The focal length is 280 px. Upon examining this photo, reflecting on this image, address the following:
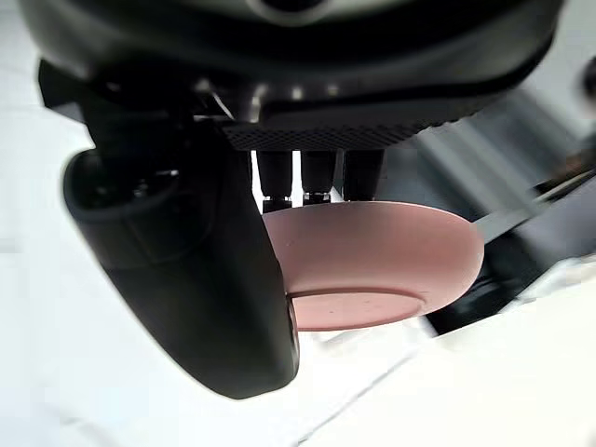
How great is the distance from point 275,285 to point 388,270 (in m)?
0.053

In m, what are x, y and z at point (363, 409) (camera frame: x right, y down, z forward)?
(0.125, 0.378, 0.585)

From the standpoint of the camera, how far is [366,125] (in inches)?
2.44

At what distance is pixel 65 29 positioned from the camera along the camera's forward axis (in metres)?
0.041

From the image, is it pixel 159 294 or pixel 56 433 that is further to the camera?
pixel 56 433

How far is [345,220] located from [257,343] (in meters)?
0.050

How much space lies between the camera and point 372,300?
13.8cm

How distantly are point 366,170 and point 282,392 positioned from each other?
0.649m

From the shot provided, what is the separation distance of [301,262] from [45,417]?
28.06 inches

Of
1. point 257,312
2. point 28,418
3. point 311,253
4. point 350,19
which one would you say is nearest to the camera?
point 350,19

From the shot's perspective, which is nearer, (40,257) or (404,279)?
(404,279)

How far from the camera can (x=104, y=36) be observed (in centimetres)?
3.9

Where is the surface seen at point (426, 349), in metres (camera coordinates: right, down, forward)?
(0.277, 0.276, 0.636)

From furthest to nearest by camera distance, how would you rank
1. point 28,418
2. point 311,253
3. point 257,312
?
1. point 28,418
2. point 311,253
3. point 257,312

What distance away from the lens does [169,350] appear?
0.063 metres

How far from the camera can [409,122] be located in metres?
0.060

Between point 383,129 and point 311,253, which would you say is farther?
point 311,253

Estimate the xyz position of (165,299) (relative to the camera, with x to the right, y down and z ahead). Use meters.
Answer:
(-0.026, 0.014, 0.053)

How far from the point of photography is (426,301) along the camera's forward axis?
0.131 meters

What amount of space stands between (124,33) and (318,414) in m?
0.742

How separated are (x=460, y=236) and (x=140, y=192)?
0.351 feet

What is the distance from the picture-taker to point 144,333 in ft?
2.044

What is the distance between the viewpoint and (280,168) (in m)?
0.127
